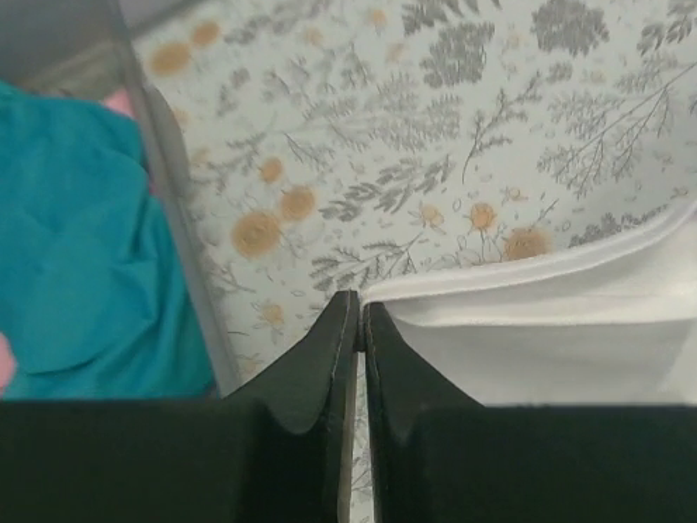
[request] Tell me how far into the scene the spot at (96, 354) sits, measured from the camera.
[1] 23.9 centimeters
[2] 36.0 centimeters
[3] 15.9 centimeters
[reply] 2
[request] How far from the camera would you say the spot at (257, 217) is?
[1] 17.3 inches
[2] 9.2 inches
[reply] 1
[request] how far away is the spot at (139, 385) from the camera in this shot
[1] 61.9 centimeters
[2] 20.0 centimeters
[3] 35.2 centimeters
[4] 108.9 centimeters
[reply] 3
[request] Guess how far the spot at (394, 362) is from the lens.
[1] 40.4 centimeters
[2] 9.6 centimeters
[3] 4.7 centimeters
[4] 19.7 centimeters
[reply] 2
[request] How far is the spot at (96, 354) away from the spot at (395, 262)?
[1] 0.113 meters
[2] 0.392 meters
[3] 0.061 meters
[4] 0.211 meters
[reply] 4
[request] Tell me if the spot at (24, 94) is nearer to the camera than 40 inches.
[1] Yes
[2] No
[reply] 1
